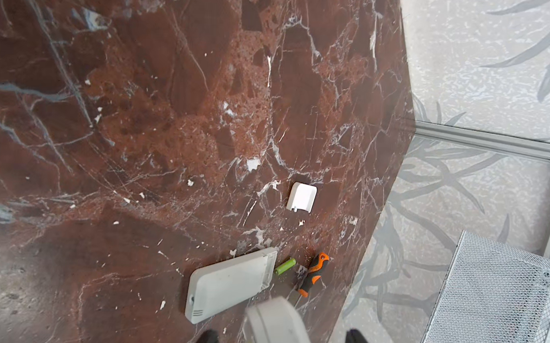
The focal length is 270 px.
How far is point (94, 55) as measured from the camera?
0.557 feet

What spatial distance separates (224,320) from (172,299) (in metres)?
0.099

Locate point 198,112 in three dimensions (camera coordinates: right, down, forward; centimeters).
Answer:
(-6.4, -4.6, 23.3)

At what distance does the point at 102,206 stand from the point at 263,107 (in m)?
0.170

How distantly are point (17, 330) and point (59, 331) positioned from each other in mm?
24

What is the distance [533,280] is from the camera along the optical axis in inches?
22.07

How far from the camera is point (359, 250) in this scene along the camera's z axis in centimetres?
69.3

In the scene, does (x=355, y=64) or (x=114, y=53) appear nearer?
(x=114, y=53)

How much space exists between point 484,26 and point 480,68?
0.105 metres

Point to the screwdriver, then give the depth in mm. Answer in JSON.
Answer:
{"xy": [314, 272], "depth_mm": 464}

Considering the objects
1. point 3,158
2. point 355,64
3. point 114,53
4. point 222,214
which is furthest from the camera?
point 355,64

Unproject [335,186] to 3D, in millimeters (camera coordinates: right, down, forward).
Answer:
(109, 25, 477)

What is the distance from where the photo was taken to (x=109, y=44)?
175 millimetres

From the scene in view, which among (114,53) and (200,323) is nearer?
(114,53)

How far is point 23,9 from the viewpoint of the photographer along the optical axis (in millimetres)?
144

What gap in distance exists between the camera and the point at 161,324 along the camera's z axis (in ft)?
0.839

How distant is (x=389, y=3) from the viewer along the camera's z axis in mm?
448

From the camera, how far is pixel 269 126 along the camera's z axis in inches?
12.01
